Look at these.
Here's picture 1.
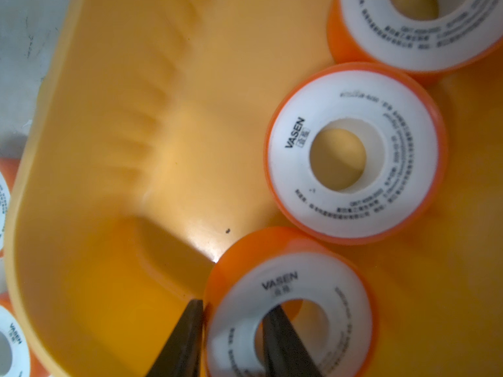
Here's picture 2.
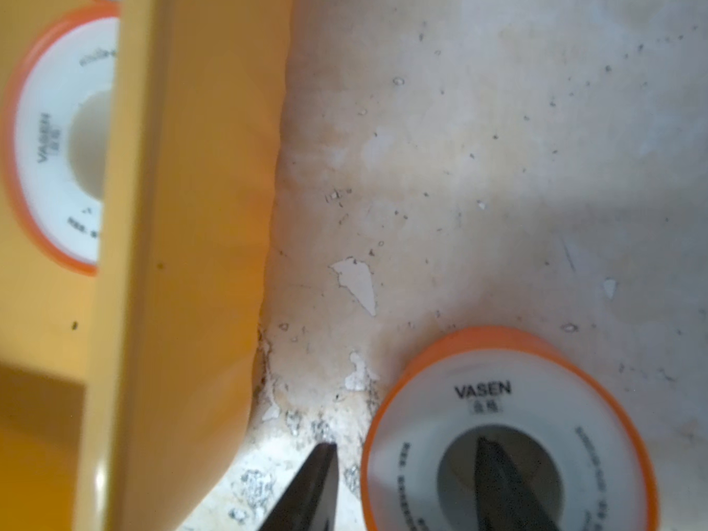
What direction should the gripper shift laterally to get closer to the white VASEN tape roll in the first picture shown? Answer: Right.
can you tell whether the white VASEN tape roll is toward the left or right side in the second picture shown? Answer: Left.
